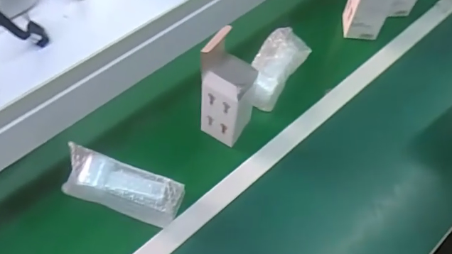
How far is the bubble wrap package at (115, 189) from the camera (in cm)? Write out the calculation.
Edges: (71, 165), (180, 206)
Real span: about 20.2 cm
Span in the image = sqrt((180 - 71)^2 + (206 - 165)^2) = 116 px
Focal length: about 410 px
Distance = focal length * real span / span in the image = 410 * 20.2 / 116 = 71.4 cm
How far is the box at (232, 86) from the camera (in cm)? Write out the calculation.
Edges: (228, 25), (230, 147)
Real span: about 21.0 cm
Span in the image = sqrt((230 - 228)^2 + (147 - 25)^2) = 122 px
Distance = focal length * real span / span in the image = 410 * 21.0 / 122 = 70.6 cm
